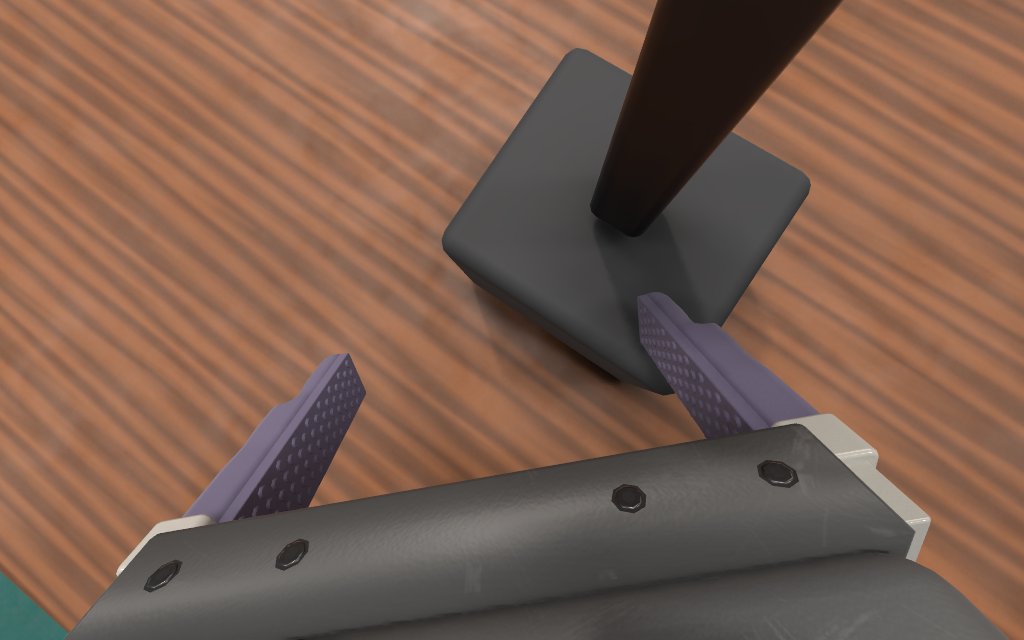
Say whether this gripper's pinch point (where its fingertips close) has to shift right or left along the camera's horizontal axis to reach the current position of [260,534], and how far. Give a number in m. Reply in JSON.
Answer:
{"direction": "left", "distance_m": 0.034}

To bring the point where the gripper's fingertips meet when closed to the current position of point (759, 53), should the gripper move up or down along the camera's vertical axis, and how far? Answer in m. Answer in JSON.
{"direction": "up", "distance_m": 0.050}

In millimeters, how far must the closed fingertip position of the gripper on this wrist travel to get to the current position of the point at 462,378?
89

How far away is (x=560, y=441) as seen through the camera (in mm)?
227

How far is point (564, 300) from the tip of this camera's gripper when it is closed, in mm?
34

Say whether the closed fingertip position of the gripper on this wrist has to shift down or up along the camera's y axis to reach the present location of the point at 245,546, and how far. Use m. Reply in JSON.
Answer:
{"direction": "down", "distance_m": 0.025}

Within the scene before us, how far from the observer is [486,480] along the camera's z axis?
0.064 m

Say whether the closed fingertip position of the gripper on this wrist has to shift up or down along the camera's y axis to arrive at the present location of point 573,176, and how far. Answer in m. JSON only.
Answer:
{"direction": "up", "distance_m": 0.070}

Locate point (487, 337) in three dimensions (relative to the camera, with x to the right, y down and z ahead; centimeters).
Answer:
(-1.5, 1.1, 23.5)

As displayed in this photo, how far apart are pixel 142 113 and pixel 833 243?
448 millimetres

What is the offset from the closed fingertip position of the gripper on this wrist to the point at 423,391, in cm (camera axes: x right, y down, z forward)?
(-4.7, 3.3, 8.3)

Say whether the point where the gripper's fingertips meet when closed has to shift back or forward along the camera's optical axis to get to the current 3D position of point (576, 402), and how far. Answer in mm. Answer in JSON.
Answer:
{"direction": "forward", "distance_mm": 76}

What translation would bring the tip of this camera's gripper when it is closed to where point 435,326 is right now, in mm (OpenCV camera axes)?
(-40, -6, 86)

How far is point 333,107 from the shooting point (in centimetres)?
25.5

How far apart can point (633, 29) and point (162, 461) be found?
1.309 ft

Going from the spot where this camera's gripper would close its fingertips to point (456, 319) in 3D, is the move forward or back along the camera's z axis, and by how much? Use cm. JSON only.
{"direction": "forward", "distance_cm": 8.5}

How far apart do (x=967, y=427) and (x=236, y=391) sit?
16.54 inches

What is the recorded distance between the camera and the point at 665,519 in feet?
0.170

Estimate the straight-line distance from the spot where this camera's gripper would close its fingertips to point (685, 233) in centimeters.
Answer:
8.9

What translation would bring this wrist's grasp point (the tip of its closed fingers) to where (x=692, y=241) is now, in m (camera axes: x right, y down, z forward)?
(0.079, -0.042, 0.005)
